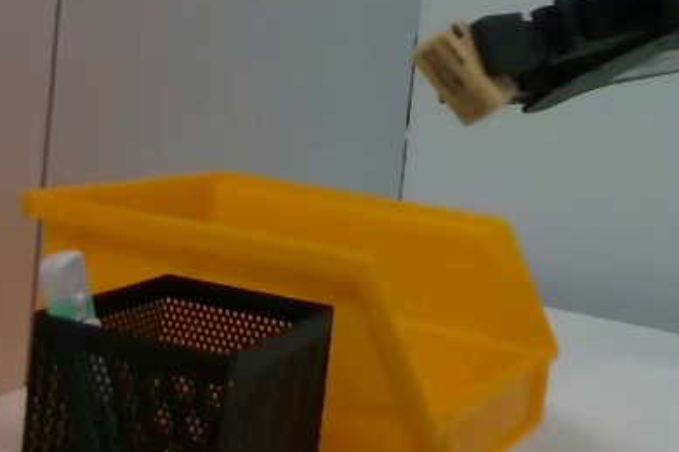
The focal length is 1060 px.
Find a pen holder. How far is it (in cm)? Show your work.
Position in the image: (172, 407)
Opposite edges: (26, 390), (325, 390)
Size in pixels = 325 - 26 = 299 px
True size ~ 9.7 cm
Depth = focal length * true size / size in pixels = 1060 * 9.7 / 299 = 34.4 cm
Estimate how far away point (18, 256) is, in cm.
56.6
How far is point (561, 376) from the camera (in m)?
0.68
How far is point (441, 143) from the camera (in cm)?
94.2
